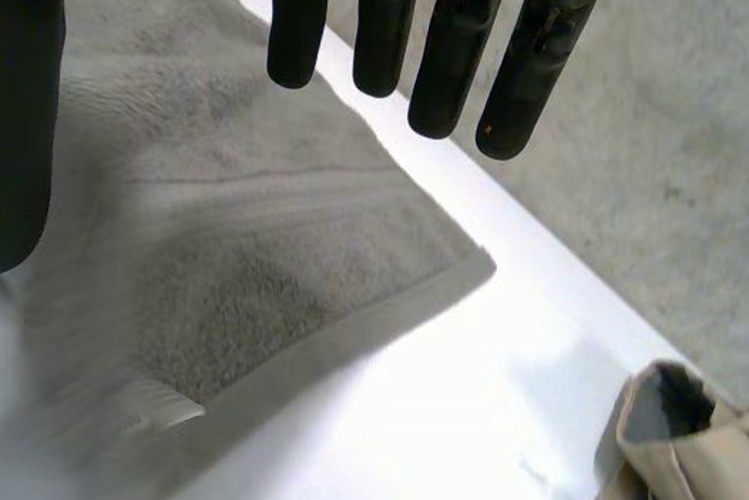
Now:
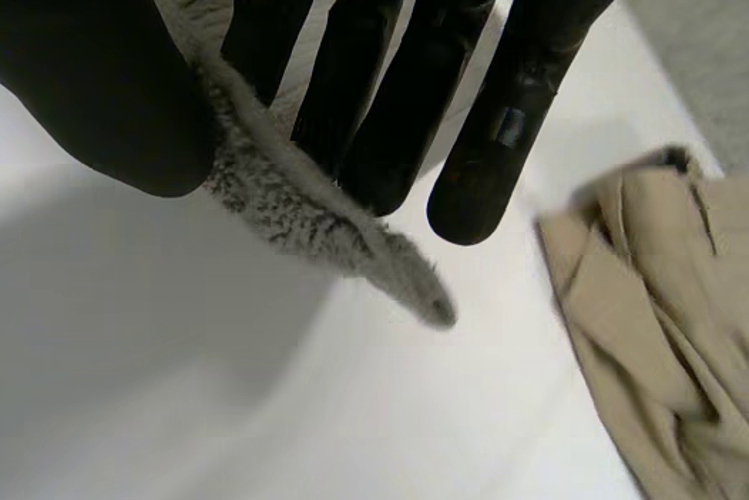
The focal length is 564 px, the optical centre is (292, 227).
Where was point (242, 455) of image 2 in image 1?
out of view
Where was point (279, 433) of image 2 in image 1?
out of view
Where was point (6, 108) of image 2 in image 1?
out of view
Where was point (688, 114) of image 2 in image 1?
[631, 307]
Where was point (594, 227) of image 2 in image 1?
out of view
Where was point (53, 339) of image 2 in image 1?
out of view
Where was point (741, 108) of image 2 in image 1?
[681, 294]
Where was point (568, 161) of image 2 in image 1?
[570, 414]
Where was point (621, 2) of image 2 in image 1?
[527, 208]
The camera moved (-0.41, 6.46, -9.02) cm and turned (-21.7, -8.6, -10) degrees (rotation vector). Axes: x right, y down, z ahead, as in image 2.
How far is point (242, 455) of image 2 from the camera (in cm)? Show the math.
In image 1: out of view, so can't triangulate
Estimated depth ≈ 20.1 cm
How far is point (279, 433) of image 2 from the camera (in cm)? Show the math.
In image 1: out of view, so can't triangulate
Estimated depth ≈ 21.1 cm
